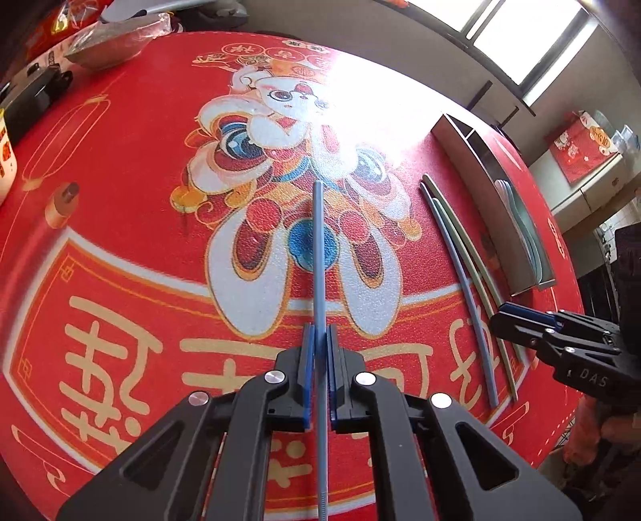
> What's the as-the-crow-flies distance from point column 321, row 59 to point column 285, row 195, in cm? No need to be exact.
35cm
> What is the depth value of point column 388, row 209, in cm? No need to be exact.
20cm
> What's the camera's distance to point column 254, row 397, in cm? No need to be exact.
7cm
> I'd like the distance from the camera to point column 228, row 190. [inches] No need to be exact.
6in
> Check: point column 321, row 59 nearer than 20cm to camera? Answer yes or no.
no
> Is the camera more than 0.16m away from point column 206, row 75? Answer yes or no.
yes
